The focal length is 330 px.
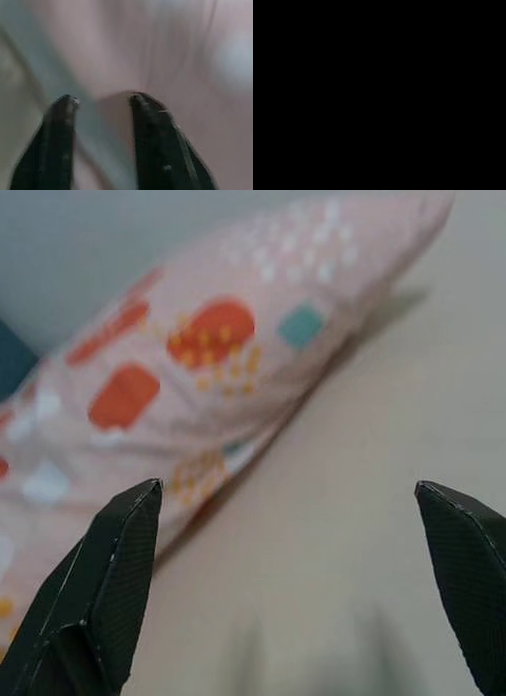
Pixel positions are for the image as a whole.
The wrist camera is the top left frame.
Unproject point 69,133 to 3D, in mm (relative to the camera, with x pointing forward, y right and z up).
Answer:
(88, -15, -10)

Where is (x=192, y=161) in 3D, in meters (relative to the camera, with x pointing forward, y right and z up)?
(0.083, 0.016, -0.016)

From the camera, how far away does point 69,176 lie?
76 mm

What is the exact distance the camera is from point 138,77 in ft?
0.362

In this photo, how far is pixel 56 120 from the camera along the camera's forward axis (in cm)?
9.1

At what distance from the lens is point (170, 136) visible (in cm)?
8.7

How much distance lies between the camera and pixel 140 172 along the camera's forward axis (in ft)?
0.307

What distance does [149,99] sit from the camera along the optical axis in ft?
0.342

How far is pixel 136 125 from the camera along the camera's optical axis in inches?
4.06

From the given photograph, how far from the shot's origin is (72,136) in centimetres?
8.8
